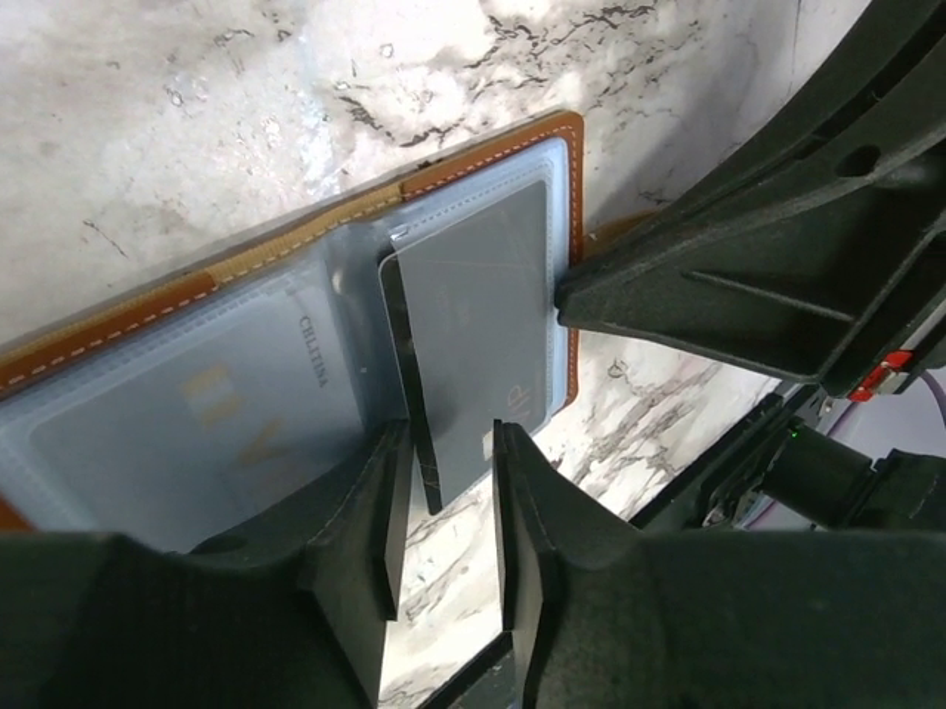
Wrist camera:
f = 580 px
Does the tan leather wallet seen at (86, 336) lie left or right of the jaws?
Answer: Left.
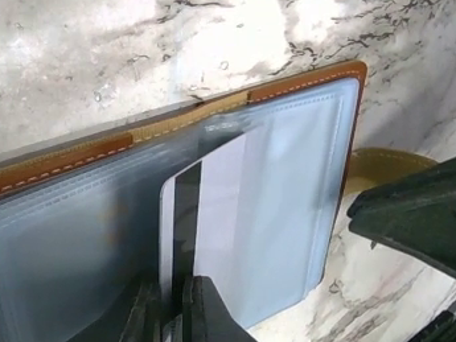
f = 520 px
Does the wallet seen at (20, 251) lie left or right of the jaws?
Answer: Left.
